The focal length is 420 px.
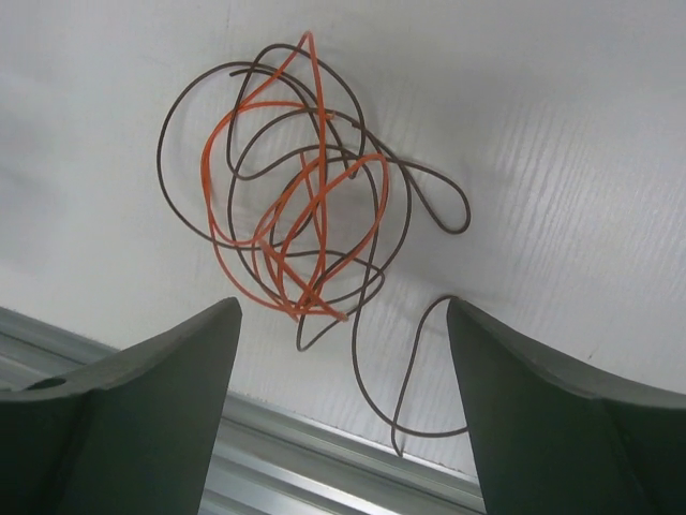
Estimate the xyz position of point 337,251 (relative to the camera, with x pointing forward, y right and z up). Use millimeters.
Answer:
(212, -4, 6)

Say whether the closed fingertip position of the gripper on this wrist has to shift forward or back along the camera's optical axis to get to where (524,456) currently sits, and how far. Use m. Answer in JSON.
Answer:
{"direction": "back", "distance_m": 0.064}

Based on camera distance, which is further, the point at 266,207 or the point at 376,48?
the point at 266,207

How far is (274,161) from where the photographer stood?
0.682 feet

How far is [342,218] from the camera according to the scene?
0.679ft

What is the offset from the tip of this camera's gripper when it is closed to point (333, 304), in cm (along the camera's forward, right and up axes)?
(7.1, -0.4, -0.4)

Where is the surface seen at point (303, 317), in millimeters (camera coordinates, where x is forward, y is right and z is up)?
(226, -22, -29)

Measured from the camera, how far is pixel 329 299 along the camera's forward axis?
220 mm

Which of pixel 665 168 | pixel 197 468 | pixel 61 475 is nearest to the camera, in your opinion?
pixel 61 475

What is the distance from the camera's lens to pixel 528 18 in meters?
0.168

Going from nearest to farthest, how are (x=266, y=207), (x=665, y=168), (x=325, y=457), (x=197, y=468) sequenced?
(x=197, y=468) → (x=665, y=168) → (x=266, y=207) → (x=325, y=457)

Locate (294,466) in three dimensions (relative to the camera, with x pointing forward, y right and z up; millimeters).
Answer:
(253, -30, -123)

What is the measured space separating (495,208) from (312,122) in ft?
0.308

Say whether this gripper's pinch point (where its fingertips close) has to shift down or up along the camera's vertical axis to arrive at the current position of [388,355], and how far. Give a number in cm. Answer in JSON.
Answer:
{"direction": "down", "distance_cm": 3.1}

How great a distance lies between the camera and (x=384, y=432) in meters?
0.233

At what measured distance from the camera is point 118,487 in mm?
73

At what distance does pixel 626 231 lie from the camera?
0.586 ft

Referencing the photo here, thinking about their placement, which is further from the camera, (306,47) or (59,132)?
(59,132)

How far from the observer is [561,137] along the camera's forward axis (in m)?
0.176

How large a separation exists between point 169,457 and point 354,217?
0.453ft

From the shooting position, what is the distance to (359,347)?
223 mm

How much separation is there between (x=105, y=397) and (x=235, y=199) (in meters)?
0.161

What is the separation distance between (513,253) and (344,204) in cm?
8.3

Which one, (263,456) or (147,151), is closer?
(147,151)

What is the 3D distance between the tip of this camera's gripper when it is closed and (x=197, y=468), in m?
0.066

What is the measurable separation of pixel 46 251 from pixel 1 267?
0.041 metres

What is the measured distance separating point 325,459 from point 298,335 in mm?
81
